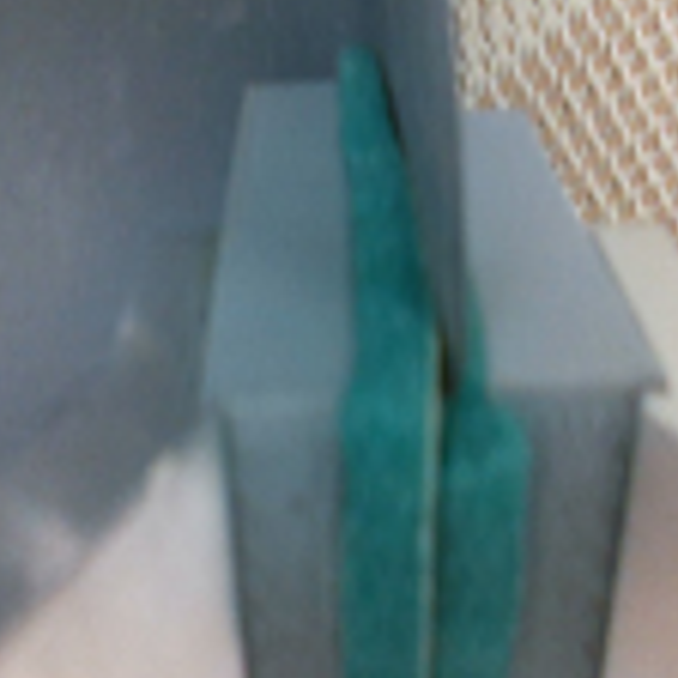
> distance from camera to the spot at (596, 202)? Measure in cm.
Looks like 7.7 cm.
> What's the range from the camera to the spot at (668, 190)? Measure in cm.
Its depth is about 7.7 cm.
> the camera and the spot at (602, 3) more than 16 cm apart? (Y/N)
N
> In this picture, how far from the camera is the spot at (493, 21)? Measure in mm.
71 mm from the camera.
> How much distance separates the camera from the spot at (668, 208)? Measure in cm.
7.7 cm or so.
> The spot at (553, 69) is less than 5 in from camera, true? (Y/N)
Y
